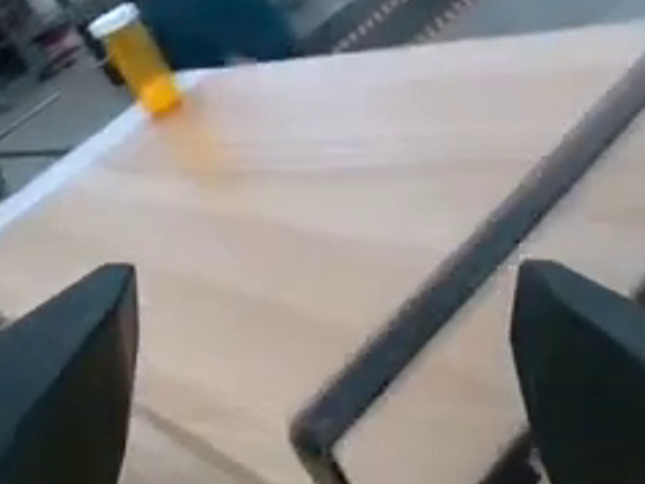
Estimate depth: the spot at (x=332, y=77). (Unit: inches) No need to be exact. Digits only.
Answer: 15
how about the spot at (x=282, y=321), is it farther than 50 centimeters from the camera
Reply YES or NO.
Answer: NO
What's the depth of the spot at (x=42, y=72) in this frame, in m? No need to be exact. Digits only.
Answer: 5.15
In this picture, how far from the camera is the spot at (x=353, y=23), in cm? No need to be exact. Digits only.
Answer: 416
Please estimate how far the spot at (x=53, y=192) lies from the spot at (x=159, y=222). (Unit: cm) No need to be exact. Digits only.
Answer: 14
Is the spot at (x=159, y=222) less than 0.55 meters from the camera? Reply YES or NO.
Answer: YES
